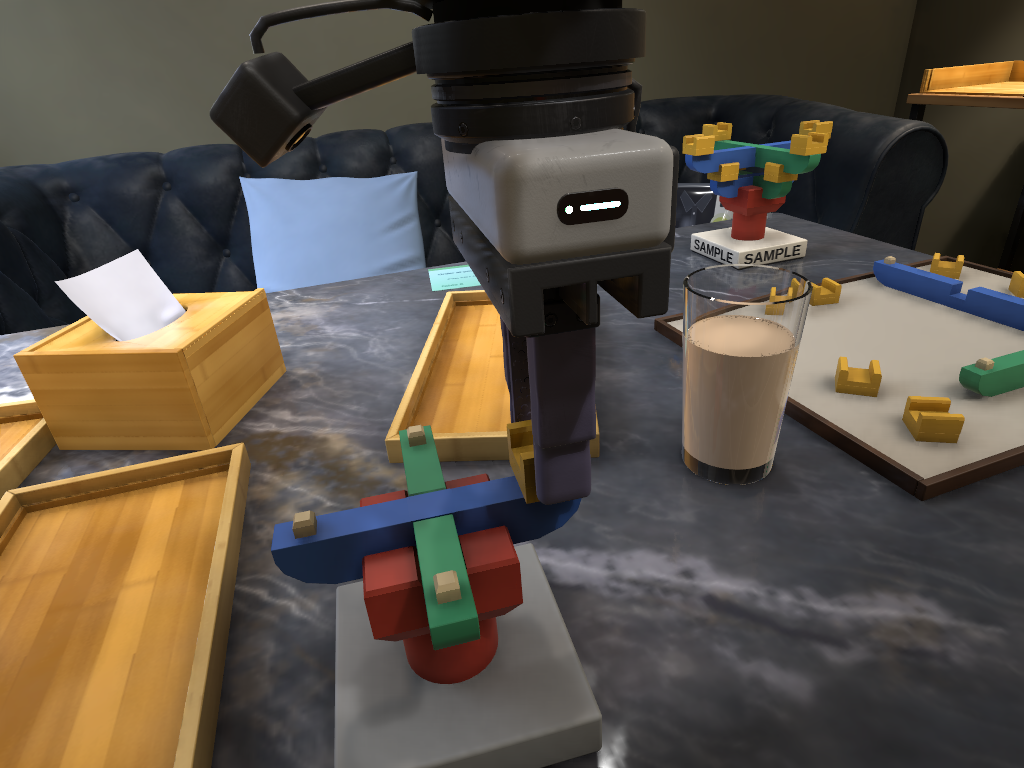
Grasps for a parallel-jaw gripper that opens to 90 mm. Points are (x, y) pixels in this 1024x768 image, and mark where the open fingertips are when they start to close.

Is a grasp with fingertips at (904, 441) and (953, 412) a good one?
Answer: Yes

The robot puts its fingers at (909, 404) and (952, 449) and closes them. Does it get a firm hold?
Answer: Yes

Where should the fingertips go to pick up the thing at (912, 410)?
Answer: [[892, 424], [967, 427]]

